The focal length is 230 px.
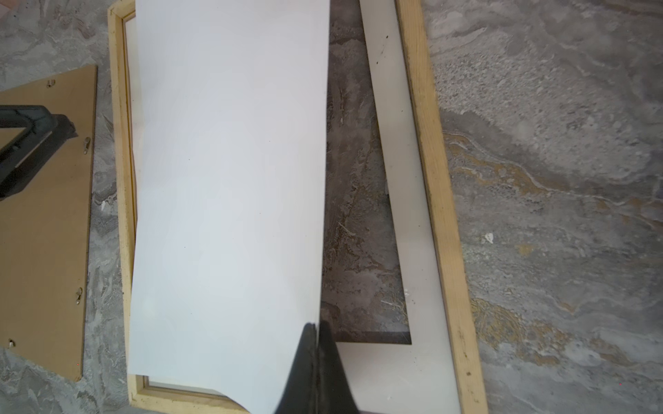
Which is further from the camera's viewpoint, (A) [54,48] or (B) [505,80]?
(A) [54,48]

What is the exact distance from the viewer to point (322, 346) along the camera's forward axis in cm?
7.7

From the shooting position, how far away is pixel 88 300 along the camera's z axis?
31.0 centimetres

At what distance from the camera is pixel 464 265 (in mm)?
166

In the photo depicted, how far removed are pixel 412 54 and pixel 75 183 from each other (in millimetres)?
445

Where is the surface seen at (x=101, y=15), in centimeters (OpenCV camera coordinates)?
(-29.8, -24.7, 32.2)

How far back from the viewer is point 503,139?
0.525 ft

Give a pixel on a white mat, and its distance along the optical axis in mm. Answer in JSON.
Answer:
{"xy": [405, 214], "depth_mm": 179}

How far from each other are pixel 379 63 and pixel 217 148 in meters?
0.15

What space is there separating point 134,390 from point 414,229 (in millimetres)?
320

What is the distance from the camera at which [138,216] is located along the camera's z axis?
0.818 feet

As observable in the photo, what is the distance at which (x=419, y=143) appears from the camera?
0.17 m

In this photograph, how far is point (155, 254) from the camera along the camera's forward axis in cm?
23.2

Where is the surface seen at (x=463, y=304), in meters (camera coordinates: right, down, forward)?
(0.094, 0.060, 0.148)

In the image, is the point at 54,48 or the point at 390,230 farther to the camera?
the point at 54,48

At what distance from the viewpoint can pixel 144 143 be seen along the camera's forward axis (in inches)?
9.87

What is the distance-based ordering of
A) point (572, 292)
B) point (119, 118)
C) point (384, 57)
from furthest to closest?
1. point (119, 118)
2. point (384, 57)
3. point (572, 292)

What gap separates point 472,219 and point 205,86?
0.748 feet
